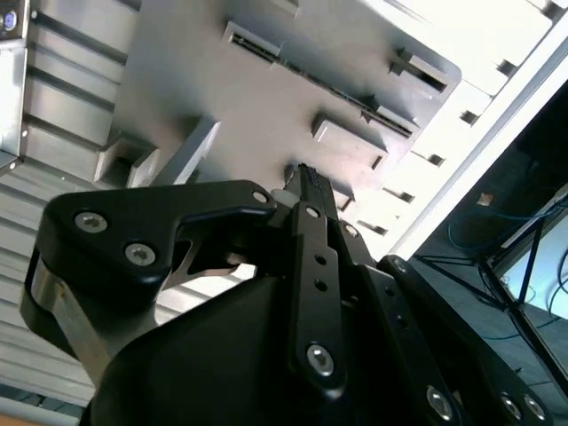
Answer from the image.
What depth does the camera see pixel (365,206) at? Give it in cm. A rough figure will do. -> It's about 30 centimetres away.
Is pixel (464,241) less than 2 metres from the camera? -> Yes
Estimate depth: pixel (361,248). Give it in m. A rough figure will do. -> About 0.12 metres from the camera.
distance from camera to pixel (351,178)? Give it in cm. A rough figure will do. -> Estimated at 29 centimetres.
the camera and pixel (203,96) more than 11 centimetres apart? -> Yes
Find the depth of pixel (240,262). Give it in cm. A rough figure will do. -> Estimated at 11 centimetres.
